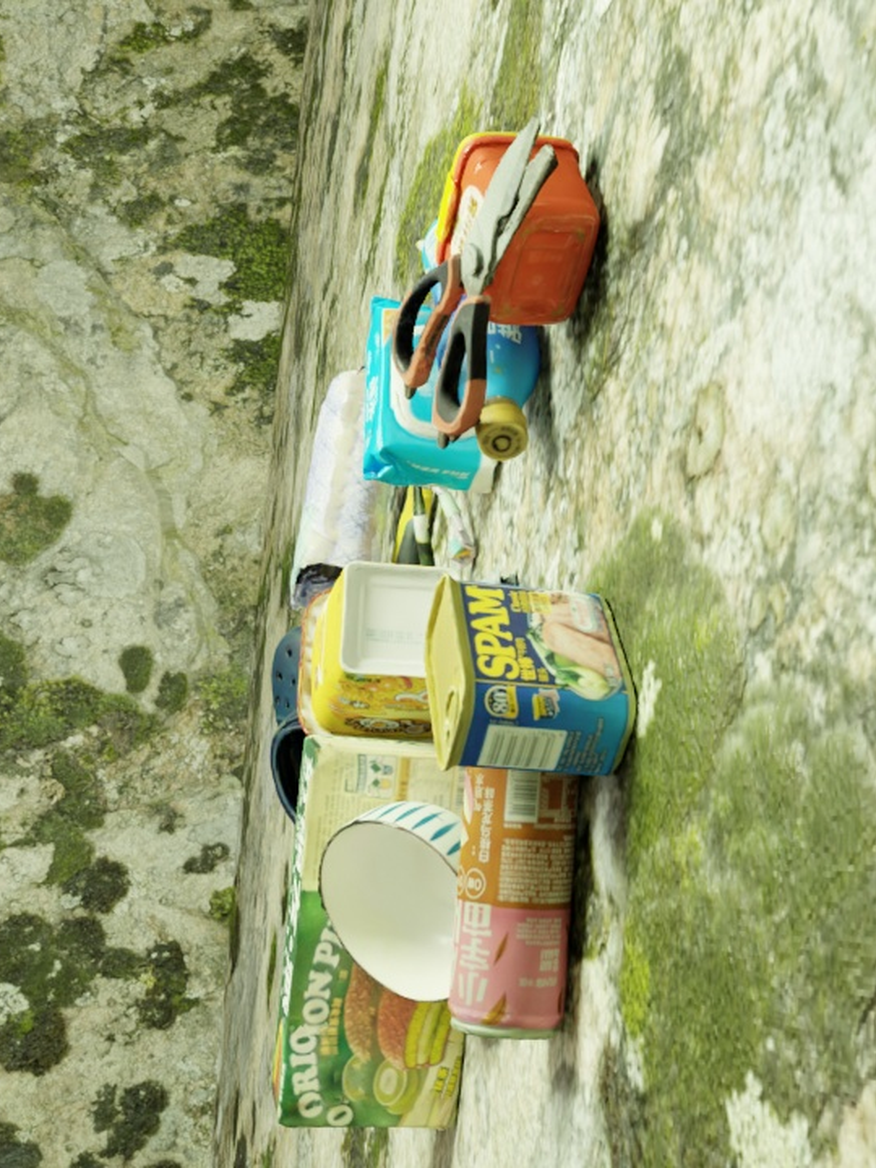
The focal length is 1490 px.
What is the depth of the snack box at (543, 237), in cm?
83.6
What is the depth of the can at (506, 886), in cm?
74.0
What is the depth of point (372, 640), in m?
0.92
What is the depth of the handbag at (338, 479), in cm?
127.8
